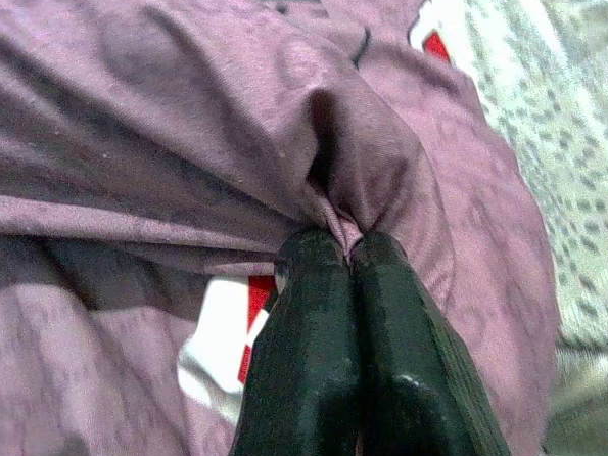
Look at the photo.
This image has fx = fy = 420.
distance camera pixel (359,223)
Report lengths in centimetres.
10.1 centimetres.

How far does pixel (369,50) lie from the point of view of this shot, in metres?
0.191 metres.

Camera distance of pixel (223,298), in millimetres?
118 millimetres.

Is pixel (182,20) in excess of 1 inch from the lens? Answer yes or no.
Yes.

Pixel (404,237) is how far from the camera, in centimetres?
10.7 centimetres.

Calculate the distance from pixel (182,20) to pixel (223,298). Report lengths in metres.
0.070 metres.

